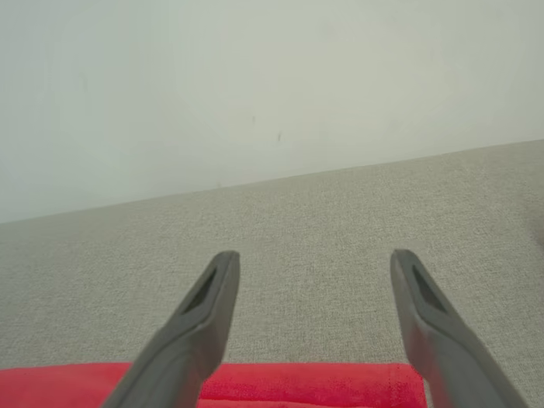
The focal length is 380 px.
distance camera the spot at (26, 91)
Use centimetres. 61.4
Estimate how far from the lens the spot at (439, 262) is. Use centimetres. 26.6
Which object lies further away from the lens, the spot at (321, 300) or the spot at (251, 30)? spot at (251, 30)
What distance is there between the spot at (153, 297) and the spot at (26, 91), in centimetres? 47.2
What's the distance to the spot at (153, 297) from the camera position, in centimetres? 30.6
